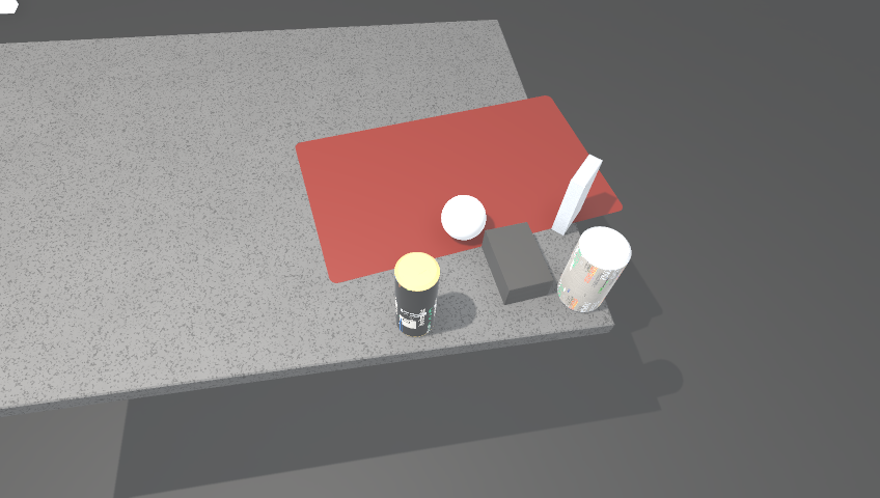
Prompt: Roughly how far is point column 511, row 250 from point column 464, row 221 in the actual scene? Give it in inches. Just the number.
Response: 3.1

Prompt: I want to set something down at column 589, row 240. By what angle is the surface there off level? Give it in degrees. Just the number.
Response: 1

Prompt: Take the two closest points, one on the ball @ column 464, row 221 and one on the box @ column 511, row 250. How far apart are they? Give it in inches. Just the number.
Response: 0.3

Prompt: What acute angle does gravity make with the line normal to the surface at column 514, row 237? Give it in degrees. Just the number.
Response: 0

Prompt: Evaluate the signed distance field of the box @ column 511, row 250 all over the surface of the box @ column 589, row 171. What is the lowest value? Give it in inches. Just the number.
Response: 2.0

